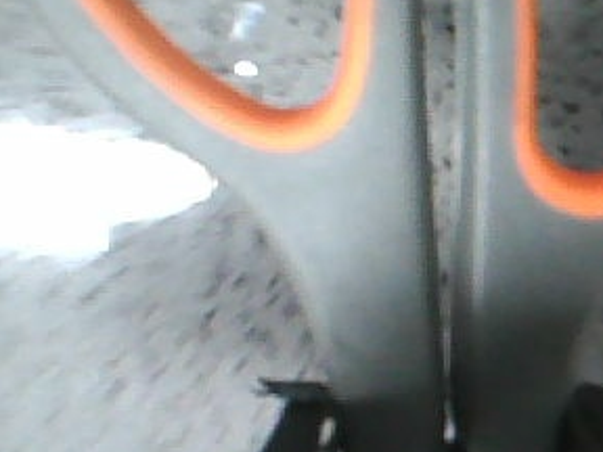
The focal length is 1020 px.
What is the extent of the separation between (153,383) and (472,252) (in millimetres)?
94

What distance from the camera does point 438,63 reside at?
158 millimetres

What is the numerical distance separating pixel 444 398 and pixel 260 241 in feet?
0.230

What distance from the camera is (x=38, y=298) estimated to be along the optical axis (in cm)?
18.0

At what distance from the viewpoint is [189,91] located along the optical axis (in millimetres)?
101

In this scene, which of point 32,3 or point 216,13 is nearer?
point 32,3

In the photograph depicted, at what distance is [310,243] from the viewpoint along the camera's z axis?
105 millimetres

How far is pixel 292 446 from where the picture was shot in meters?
0.102

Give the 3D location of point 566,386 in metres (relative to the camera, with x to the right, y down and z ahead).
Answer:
(0.028, 0.017, 0.105)

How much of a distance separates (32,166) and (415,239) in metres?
0.091

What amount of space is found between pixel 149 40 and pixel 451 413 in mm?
50

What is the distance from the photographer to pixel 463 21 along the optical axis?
0.095 metres

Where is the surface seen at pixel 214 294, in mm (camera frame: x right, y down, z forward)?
(-14, 11, 177)

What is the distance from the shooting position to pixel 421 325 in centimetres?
10.5

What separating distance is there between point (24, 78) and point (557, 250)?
0.103 m

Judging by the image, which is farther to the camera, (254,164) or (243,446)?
(243,446)

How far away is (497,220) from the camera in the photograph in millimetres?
99

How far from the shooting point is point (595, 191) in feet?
0.327

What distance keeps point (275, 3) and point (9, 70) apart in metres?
0.044

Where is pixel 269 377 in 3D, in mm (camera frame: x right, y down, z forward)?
(-5, 26, 179)
